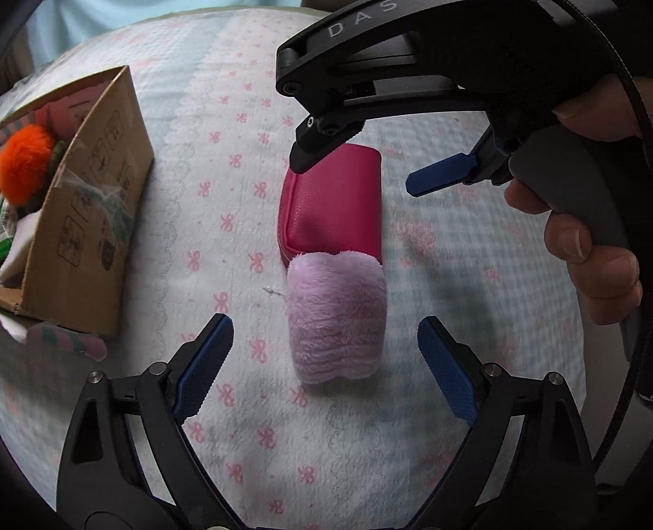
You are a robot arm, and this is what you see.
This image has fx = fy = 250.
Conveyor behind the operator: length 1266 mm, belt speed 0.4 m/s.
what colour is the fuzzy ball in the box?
bright orange
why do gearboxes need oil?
Oil cuts friction and wear between the gear teeth and carries heat away.
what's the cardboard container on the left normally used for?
It's normally used for storing or shipping things.
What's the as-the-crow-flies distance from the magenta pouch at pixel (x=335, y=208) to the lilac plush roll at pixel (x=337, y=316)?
65 millimetres
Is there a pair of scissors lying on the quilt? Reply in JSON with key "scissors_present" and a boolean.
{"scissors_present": false}
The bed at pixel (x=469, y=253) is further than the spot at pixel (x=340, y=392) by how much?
66 millimetres
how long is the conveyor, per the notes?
1266 mm
